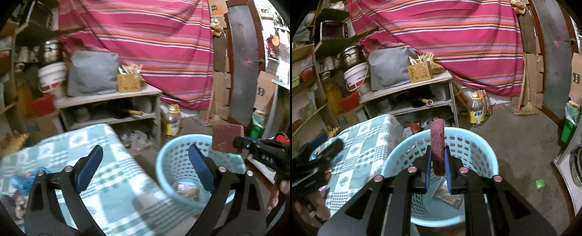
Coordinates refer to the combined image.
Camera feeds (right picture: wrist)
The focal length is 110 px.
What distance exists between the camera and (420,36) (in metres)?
0.812

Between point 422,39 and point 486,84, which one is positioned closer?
point 422,39

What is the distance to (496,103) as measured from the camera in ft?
4.243

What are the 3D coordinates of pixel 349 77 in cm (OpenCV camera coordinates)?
(-87.5, -41.0, 79.4)

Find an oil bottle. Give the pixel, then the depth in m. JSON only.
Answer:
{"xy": [476, 110], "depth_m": 0.988}

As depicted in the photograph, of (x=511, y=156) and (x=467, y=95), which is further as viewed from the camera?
(x=467, y=95)

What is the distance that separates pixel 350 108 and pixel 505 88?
5.316 ft

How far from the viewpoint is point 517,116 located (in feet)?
3.392

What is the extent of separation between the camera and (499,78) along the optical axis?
103.3cm

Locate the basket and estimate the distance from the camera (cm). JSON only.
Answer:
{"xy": [482, 145], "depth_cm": 24.1}

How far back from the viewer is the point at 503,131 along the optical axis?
0.929 metres

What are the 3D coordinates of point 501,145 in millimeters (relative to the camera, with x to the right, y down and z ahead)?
(531, 221, 806)

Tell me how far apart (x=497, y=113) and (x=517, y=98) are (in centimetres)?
37.8

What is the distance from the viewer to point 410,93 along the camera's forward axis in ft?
3.417

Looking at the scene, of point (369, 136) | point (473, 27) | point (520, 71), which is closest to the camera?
point (369, 136)

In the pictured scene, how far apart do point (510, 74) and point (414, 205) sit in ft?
4.592

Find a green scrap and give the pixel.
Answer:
(539, 183)

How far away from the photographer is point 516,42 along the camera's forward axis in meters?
0.794

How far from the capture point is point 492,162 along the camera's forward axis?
19.1cm

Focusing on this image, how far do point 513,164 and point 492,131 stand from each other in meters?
0.405
